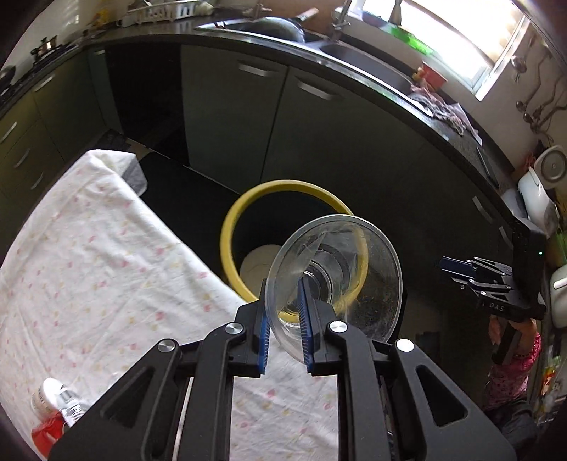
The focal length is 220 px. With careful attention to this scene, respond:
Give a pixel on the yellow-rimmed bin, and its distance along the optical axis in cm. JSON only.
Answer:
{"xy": [226, 234], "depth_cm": 30.0}

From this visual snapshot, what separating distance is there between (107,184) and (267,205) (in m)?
0.268

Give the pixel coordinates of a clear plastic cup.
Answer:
(333, 279)

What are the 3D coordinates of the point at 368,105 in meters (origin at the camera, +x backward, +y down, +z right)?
(-0.440, -0.315, 0.215)

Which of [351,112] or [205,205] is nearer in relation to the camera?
[351,112]

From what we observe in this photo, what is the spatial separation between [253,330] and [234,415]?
6.98 inches

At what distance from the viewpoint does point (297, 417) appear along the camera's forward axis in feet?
0.575

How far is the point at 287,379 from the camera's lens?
7.65 inches

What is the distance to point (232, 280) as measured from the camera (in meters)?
0.274

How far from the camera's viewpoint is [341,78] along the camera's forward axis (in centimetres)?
41.1

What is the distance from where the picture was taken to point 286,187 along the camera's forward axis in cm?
36.6

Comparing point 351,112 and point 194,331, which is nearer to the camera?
point 194,331

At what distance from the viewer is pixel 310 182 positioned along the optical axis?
0.760 metres

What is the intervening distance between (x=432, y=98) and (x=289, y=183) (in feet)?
2.143

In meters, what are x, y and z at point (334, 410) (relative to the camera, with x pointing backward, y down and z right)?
(-0.185, 0.205, 0.061)

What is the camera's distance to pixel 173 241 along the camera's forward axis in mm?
233

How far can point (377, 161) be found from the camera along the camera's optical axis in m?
0.559

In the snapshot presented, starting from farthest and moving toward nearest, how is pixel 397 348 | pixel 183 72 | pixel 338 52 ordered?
pixel 338 52
pixel 183 72
pixel 397 348

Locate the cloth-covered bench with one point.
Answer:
(88,249)

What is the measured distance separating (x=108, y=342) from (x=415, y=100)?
84.1 cm
